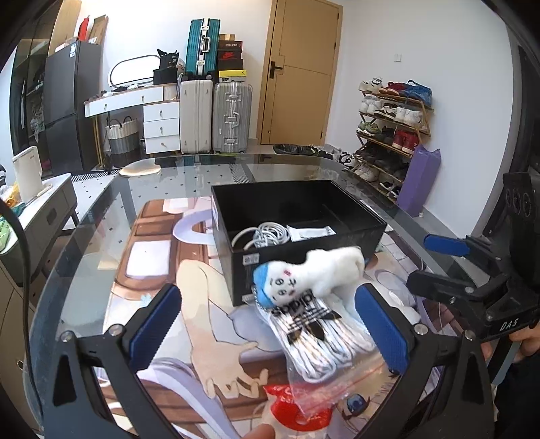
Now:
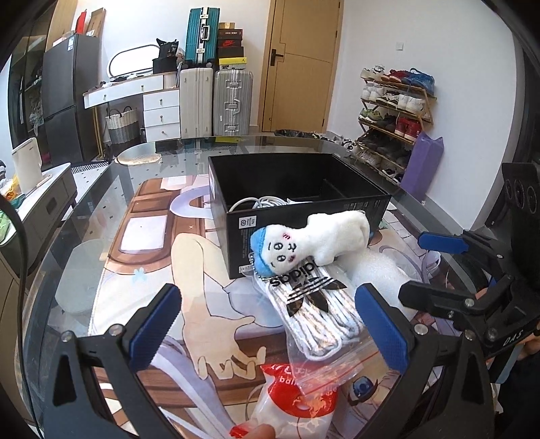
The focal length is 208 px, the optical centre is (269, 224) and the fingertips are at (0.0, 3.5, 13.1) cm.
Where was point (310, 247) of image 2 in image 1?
[309, 282]
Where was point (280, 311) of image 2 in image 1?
[281, 339]
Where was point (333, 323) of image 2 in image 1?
[329, 350]
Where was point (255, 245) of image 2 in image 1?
[258, 280]
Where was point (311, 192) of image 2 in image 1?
[310, 217]
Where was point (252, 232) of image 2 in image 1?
[255, 267]
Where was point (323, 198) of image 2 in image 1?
[322, 223]
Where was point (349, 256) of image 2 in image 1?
[345, 287]
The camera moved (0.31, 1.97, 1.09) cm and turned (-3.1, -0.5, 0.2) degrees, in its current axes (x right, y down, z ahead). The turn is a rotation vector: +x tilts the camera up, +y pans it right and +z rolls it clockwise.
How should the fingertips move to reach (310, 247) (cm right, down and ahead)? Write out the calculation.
Same point in image 1: (309, 282)
Lens distortion: too large to triangulate
Depth by eye: about 14.4 cm
Right of the camera = (x - centre x) * depth / focal length = (310 - 269) * 14.4 / 208 = 2.8 cm
Down from the camera = (y - centre y) * depth / focal length = (247 - 224) * 14.4 / 208 = 1.6 cm
From the fingertips = (right, down, depth) - fingertips = (2.8, 1.6, 14.4) - (0.0, 3.5, 13.1) = (2.8, -1.9, 1.3) cm
Would closing now pinch that exact spot? no
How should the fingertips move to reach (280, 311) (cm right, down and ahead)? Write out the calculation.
Same point in image 1: (281, 339)
Lens distortion: too large to triangulate
Depth by eye: about 12.8 cm
Right of the camera: about 0.8 cm
Down from the camera: about 5.7 cm
From the fingertips = (right, down, depth) - fingertips = (0.8, 5.7, 12.8) - (0.0, 3.5, 13.1) = (0.8, 2.2, -0.3) cm
Would closing now pinch that exact spot? no
